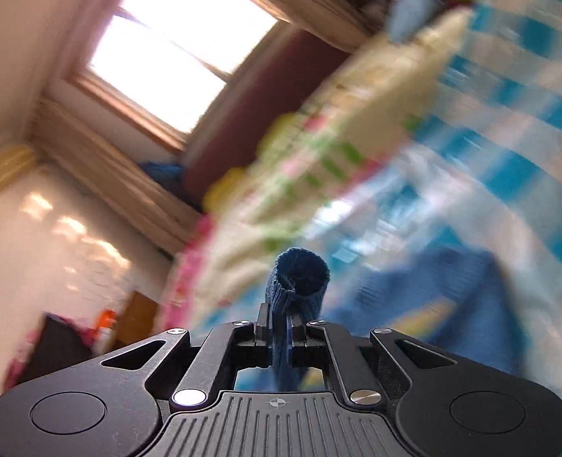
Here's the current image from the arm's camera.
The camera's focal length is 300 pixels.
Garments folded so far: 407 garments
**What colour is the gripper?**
Dark grey or black

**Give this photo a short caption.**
Gripper holding dark blue fabric over a bed

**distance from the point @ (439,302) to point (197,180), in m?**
2.25 m

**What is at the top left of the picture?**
It is a bright window with a light wooden frame.

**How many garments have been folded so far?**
So far, 407 garments have been folded.

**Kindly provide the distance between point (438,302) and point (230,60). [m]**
2.33 m

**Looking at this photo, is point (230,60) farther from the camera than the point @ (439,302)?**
yes

